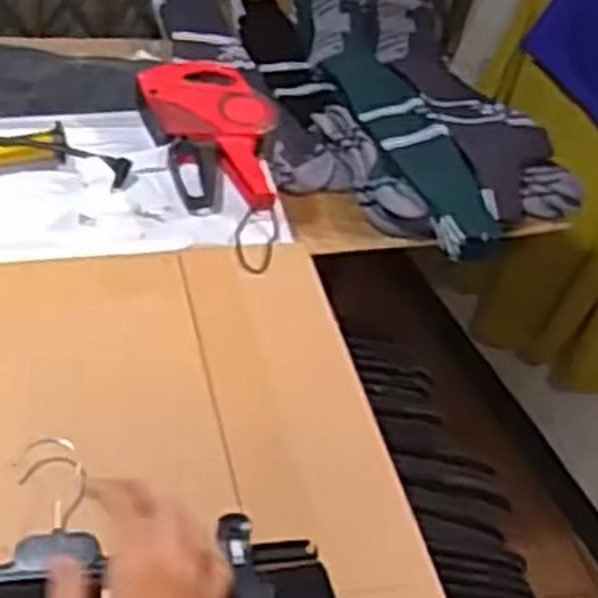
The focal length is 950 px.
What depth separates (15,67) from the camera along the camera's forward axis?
4.093 ft

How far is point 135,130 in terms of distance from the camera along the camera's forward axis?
1.02 meters

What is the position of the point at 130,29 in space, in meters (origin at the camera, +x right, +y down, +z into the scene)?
(-0.382, -0.614, 2.086)

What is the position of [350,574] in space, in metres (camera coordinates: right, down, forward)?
(0.032, 0.185, 0.669)

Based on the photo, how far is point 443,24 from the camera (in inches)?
89.32

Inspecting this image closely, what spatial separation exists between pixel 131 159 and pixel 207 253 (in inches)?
6.51

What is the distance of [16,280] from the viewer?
828 mm

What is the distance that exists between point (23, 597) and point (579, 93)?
1205mm

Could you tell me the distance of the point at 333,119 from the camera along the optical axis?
1.19 meters

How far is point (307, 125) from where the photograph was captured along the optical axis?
119.3 centimetres

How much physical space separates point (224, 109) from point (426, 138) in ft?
0.97

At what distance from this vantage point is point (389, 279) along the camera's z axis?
6.611 feet

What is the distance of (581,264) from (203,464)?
1.04 metres

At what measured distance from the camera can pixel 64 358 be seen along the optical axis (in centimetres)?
77.5

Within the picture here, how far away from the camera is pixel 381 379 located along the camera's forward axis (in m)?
1.24

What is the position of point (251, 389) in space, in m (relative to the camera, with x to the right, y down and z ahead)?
(-0.040, 0.072, 0.778)
